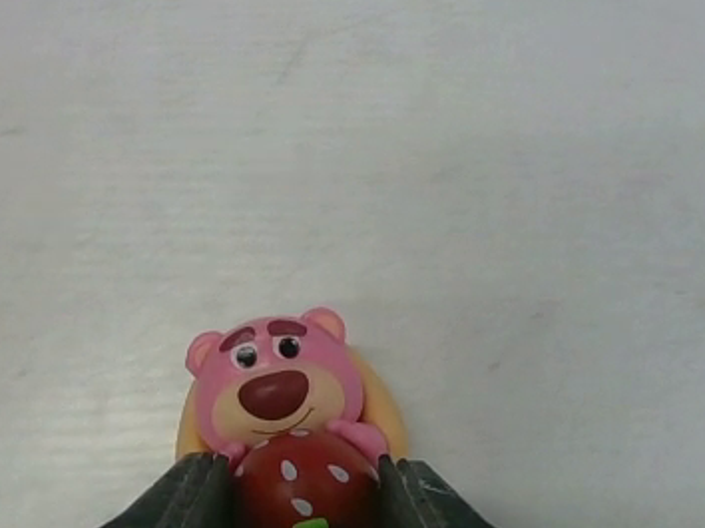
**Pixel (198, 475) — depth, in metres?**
0.128 metres

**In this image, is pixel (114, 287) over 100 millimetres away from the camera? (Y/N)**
Y

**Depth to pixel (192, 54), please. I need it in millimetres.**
228 millimetres

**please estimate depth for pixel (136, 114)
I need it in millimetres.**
222 millimetres

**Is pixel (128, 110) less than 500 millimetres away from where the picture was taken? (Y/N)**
Y

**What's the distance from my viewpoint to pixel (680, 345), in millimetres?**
207 millimetres

